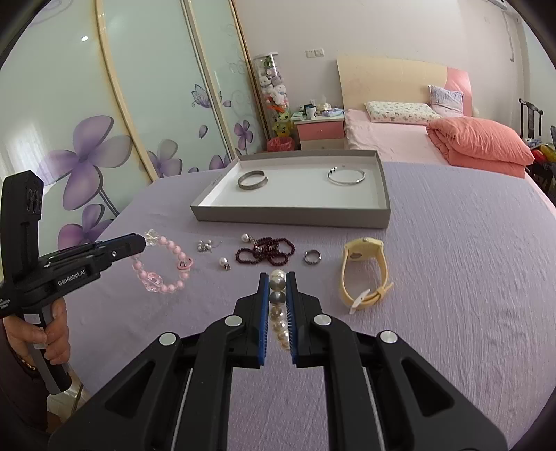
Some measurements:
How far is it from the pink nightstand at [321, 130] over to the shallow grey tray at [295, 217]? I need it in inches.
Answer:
70.4 in
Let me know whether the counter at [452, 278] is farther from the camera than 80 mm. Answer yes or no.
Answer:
Yes
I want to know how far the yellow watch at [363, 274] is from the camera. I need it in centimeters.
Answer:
22.9 cm
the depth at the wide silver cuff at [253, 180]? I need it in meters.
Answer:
0.449 m
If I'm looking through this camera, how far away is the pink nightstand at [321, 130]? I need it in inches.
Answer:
71.7 in
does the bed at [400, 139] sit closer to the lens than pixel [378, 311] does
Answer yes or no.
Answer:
No
